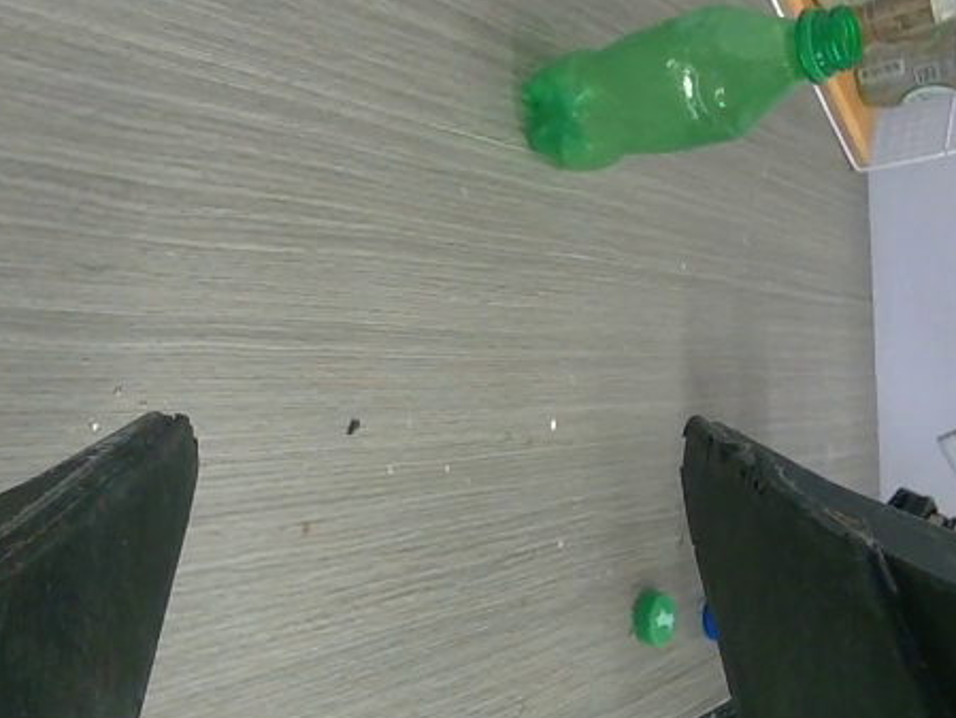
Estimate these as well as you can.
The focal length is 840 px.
Operator: is a 30 mm opening between the fingers wide enough for the bottle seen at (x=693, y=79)?
A) No
B) Yes
Robot: A
Operator: In which direction, left or right, would the bottle need to slide to be horizontally centred in this wrist-camera image?
A) right
B) left
Robot: B
